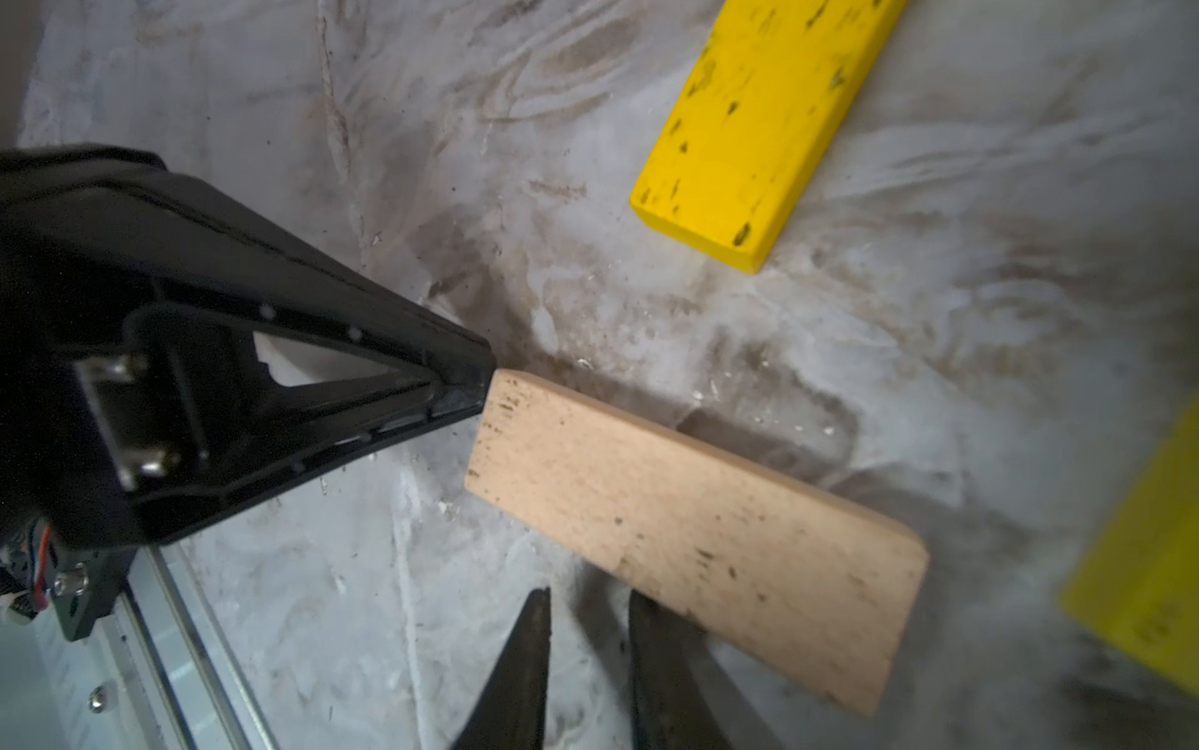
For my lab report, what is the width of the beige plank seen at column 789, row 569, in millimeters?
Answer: I'd say 30 mm.
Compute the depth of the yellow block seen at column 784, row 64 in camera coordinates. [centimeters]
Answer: Somewhere near 7.9 cm.
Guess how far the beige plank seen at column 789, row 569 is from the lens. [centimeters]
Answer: The beige plank seen at column 789, row 569 sits about 7.1 cm away.
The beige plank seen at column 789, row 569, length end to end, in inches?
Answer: About 3.4 in.
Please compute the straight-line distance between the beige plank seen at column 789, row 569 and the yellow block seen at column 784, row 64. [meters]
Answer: They're about 0.085 m apart.
